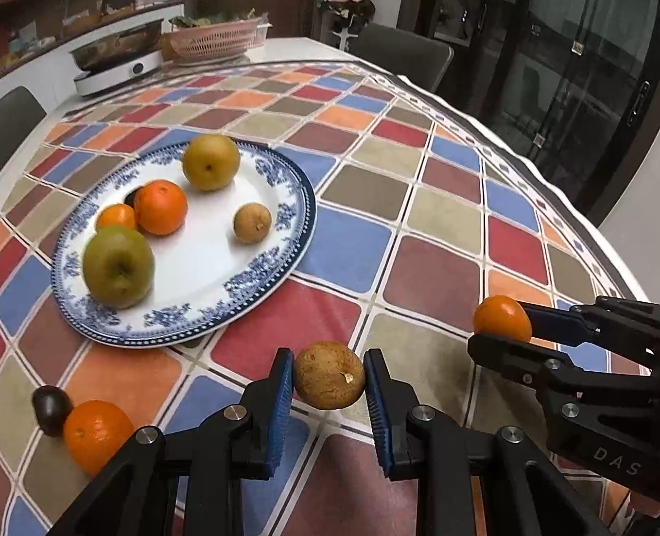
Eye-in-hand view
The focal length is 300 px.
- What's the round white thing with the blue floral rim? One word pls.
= Plate
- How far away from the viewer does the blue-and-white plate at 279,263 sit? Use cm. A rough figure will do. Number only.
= 18
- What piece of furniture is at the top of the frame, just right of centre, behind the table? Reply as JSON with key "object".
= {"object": "chair"}
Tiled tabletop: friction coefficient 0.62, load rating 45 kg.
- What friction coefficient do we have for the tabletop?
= The tabletop's friction coefficient is 0.62.
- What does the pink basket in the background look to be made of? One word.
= Plastic
